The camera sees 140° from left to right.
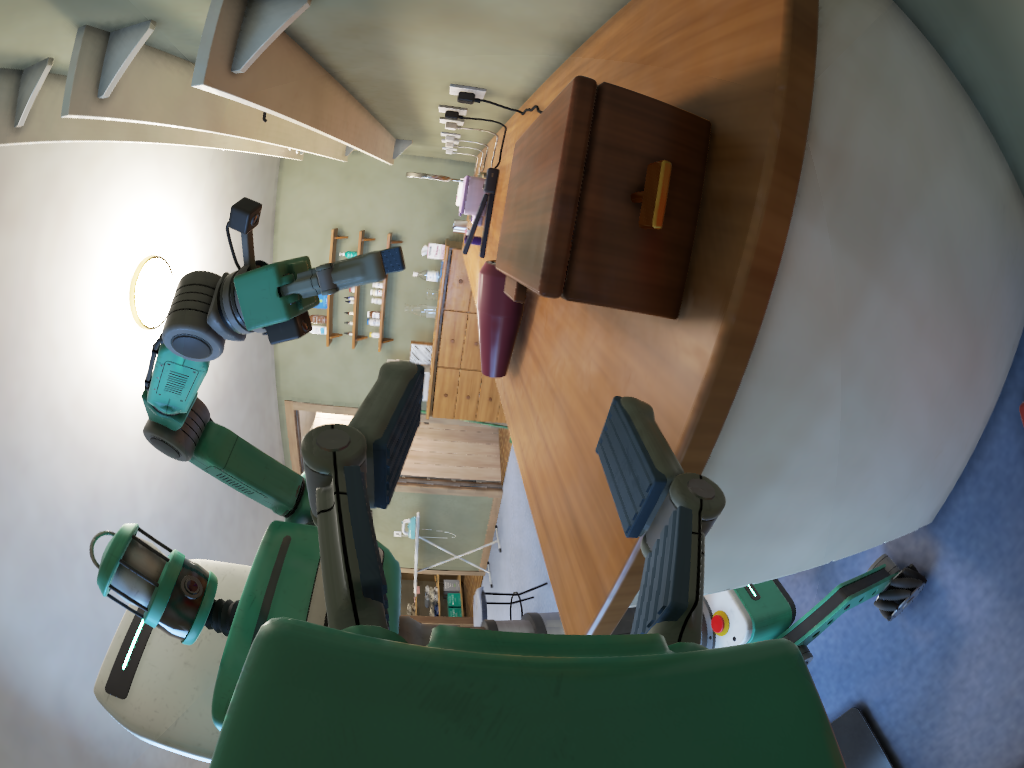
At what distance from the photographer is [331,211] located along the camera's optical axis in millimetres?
2837

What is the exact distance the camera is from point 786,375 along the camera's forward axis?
24.2cm

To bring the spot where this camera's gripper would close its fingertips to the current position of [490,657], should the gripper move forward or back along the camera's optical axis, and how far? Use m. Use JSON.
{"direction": "back", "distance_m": 0.088}

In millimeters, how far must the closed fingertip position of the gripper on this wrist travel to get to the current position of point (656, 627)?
73

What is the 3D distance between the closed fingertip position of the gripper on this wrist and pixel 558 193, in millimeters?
140

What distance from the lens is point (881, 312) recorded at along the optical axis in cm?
23.5

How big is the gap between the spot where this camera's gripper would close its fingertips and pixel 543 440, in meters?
0.373

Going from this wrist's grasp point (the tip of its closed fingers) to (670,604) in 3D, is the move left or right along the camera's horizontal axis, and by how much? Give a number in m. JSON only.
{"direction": "right", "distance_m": 0.027}

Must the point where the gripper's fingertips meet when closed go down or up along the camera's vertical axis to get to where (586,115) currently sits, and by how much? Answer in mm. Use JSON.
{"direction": "up", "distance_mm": 157}

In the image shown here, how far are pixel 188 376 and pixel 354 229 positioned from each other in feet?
9.594

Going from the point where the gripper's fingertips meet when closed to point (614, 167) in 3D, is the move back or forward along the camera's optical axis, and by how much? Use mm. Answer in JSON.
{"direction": "forward", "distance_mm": 77}

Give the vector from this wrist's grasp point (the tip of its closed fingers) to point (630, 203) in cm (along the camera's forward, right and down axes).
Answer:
(8.5, 6.4, -11.3)

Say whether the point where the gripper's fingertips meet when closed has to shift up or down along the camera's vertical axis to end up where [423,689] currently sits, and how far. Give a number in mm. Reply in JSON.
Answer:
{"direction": "down", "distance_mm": 17}

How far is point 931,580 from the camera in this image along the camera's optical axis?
44.4 centimetres

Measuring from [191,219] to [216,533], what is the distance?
195.7 centimetres

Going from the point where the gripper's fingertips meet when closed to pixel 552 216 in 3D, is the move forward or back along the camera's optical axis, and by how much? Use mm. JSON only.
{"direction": "forward", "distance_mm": 83}

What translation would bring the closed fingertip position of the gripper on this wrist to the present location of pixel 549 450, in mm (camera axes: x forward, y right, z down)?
(341, 41, 62)

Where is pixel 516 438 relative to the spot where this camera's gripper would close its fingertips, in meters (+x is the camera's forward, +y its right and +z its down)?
(0.502, 0.006, 0.069)

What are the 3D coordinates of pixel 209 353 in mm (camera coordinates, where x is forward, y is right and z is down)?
(347, -306, -31)

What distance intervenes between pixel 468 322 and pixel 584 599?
2723 mm
